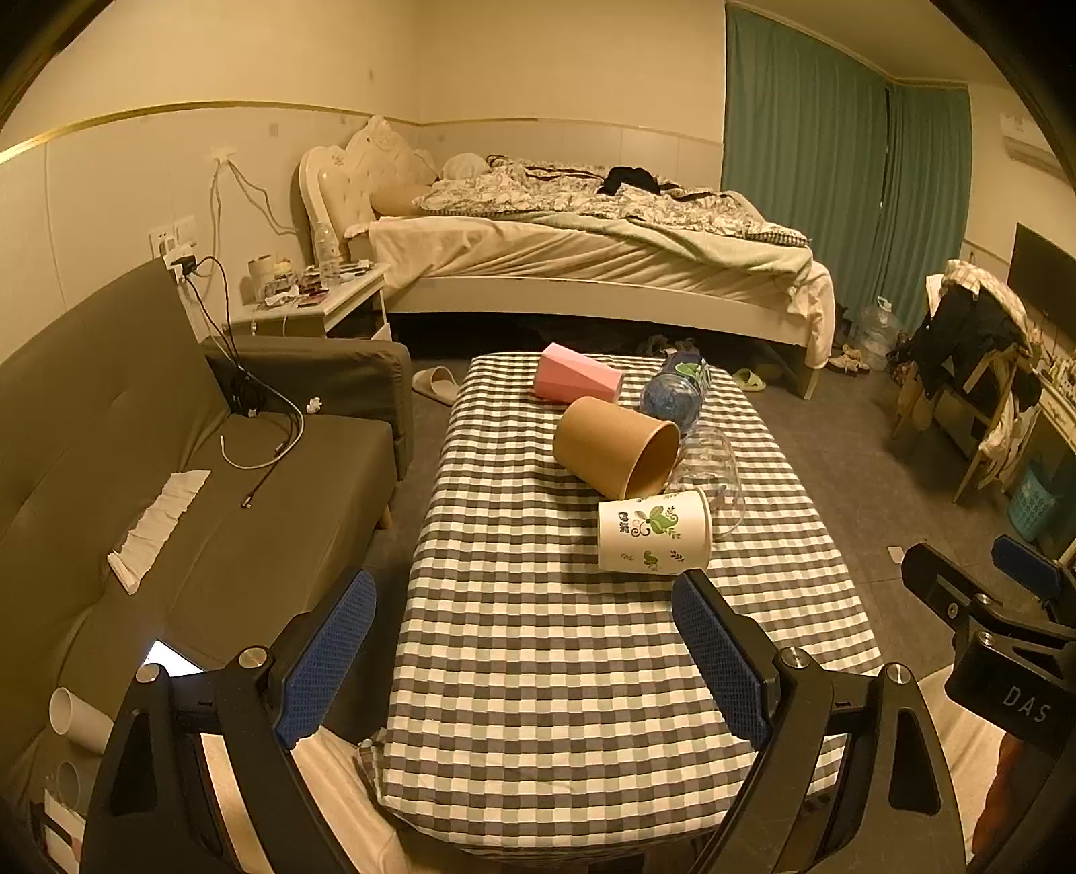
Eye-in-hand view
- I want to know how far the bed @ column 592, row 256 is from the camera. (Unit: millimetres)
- It's 1307 mm away.
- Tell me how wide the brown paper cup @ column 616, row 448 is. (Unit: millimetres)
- I'd put it at 76 mm.
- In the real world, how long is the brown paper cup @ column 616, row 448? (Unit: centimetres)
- I'd put the brown paper cup @ column 616, row 448 at 11.2 cm.
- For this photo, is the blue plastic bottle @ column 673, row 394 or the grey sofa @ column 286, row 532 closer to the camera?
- The blue plastic bottle is nearer the lens.
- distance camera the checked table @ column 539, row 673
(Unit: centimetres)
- Roughly 25.1 cm from the viewpoint.
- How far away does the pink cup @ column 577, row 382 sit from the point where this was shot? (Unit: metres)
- It's about 0.463 m away.
